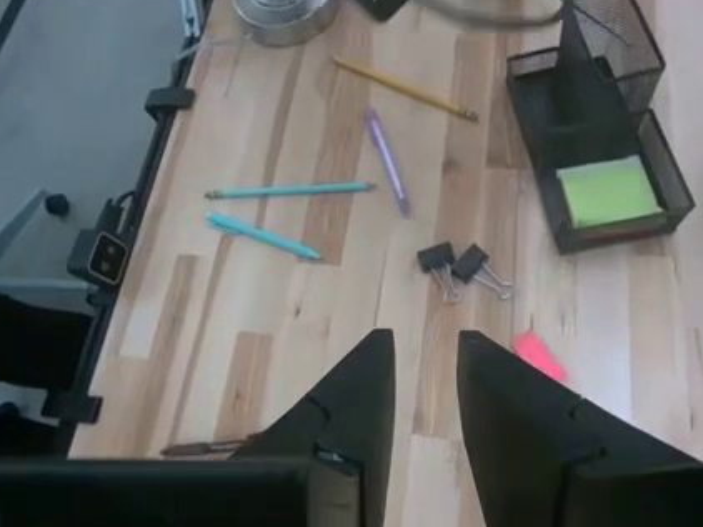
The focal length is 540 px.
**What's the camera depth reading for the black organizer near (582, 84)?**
approx. 0.495 meters

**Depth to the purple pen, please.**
approx. 0.589 meters

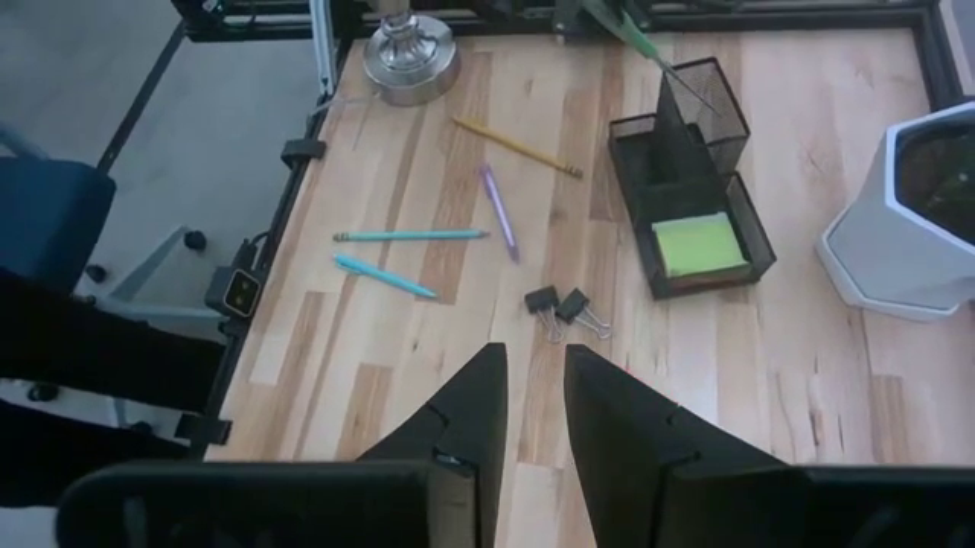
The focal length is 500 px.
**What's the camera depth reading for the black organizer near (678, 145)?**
approx. 0.498 meters

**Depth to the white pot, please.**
approx. 0.386 meters

